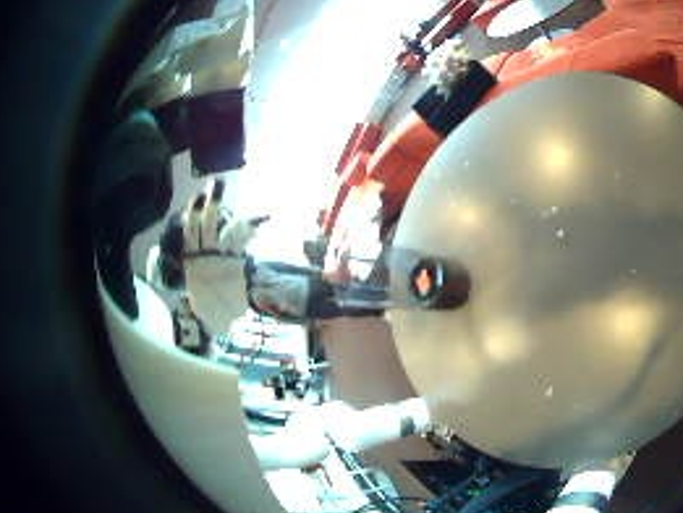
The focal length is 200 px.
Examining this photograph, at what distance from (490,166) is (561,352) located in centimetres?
42.1

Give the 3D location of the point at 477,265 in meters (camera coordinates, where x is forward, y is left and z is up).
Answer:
(0.337, -0.271, -0.026)

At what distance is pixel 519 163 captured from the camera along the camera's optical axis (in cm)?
25.1

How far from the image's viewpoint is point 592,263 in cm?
11.5

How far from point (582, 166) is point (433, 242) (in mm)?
408

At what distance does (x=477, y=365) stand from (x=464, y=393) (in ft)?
0.266

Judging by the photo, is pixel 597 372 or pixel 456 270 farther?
pixel 456 270

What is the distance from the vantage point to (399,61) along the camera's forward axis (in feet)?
11.303

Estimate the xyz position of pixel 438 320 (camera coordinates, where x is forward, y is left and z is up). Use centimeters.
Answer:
(43.1, -21.8, -16.3)

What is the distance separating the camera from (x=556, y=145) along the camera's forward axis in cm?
16.8

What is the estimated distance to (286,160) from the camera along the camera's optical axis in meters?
5.057

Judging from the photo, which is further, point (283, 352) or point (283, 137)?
point (283, 352)

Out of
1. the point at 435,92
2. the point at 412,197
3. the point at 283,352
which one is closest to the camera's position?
the point at 412,197

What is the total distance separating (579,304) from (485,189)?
317mm

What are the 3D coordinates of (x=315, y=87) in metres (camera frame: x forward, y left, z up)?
(4.073, 1.118, 3.882)

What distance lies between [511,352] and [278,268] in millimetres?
1941

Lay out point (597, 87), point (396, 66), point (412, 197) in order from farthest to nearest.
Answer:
point (396, 66), point (412, 197), point (597, 87)

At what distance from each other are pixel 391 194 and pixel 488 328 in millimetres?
1911

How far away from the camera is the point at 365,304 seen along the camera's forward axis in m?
0.328

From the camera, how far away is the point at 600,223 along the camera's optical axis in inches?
3.98

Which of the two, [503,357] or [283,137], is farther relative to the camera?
[283,137]

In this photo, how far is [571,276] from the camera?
14.7 cm

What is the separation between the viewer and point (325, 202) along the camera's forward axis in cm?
573.9
